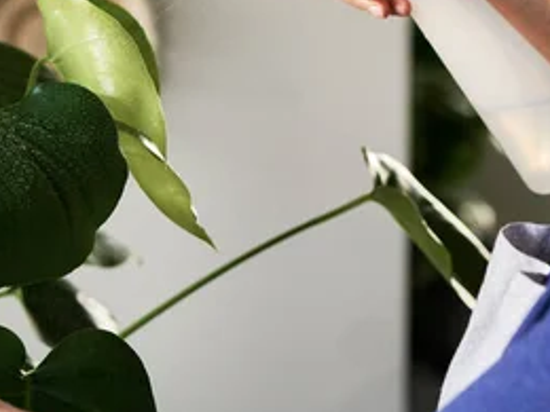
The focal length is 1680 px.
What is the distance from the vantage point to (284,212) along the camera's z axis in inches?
92.6

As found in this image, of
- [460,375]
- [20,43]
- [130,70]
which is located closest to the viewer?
[460,375]

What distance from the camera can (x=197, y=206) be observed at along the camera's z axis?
2.32 m

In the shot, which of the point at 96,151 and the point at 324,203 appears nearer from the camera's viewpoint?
the point at 96,151

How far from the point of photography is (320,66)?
2.35 m

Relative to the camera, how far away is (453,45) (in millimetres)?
1247

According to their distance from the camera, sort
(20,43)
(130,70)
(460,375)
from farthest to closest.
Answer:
(20,43)
(130,70)
(460,375)

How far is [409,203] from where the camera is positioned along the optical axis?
1587mm

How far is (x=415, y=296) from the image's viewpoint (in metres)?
2.82

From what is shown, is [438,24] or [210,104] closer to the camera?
[438,24]

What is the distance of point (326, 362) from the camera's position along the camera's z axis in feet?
7.89

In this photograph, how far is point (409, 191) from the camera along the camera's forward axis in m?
1.68

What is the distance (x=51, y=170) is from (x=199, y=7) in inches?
54.5

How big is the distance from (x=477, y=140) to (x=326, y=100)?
0.51m

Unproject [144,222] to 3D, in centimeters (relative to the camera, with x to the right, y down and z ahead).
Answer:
(-18, 2, 230)

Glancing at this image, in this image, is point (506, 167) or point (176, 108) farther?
point (506, 167)

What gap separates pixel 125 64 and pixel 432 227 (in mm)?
523

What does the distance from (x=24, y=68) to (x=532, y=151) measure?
42cm

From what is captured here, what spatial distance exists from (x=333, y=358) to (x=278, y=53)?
443 mm

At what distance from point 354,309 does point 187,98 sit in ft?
1.29

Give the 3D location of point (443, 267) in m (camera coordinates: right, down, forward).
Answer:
(0.16, 0.06, 1.56)

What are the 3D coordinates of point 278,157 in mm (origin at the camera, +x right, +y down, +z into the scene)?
(4, -68, 2344)

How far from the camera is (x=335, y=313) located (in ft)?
7.87
